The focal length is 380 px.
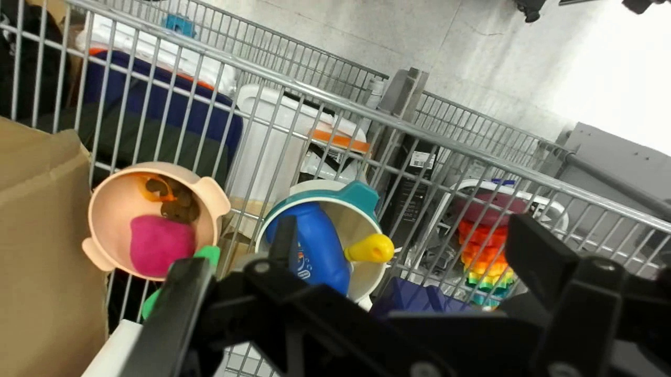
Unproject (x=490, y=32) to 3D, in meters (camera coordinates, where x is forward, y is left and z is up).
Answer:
(1.013, -0.411, 0.411)

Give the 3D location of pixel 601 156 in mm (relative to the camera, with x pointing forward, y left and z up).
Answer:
(925, -641, 78)

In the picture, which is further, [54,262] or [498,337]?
[54,262]

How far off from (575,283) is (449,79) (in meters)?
1.039

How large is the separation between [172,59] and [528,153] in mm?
918

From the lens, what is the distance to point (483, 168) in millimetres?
982

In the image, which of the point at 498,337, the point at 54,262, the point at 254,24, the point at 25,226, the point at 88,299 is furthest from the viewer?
the point at 254,24

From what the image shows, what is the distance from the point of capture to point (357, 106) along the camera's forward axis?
37.7 cm

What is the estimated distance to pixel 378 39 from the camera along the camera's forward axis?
1016mm

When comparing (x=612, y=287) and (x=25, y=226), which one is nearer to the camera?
(x=612, y=287)

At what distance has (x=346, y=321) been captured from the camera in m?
0.091

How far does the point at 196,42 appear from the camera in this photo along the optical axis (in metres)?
0.349

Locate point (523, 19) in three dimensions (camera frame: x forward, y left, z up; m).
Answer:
(1.002, -0.492, 0.442)

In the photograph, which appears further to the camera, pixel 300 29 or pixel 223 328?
pixel 300 29

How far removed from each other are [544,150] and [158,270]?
103.4 cm

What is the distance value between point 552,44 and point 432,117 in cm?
39.5

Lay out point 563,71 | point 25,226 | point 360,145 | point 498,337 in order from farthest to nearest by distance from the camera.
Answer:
1. point 563,71
2. point 360,145
3. point 25,226
4. point 498,337

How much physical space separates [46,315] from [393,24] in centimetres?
94.3

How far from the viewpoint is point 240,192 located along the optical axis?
0.824m

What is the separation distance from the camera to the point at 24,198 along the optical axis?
315 mm

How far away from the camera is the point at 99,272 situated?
1.467ft

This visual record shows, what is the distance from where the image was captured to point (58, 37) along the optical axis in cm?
68.4

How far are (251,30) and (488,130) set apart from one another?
0.659m
